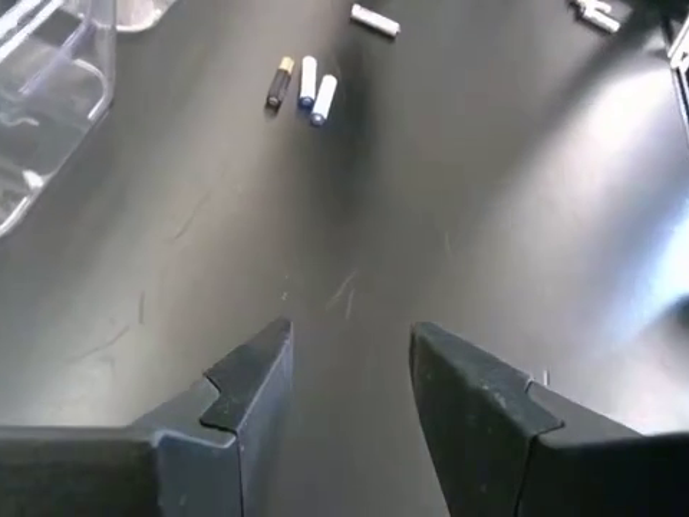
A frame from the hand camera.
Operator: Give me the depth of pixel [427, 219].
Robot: 31.2 cm
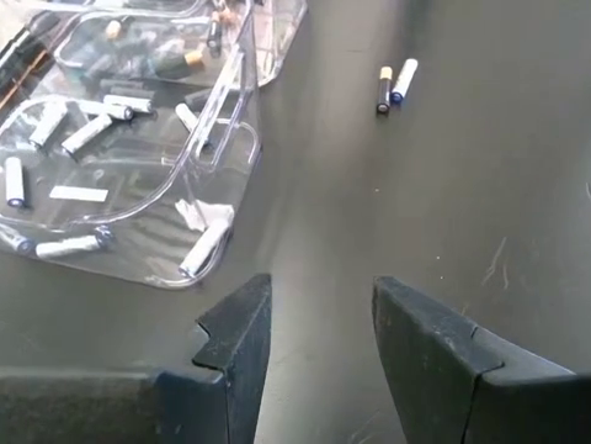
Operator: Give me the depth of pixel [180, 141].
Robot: 31.2 cm
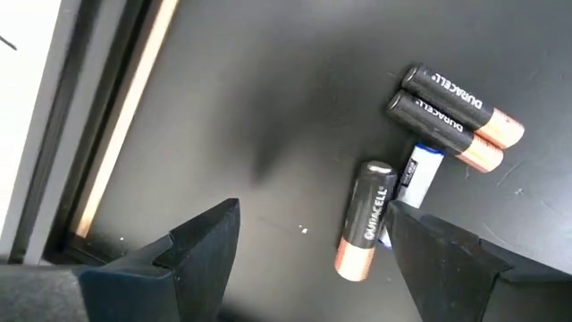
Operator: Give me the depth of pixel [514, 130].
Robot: 9.5 cm
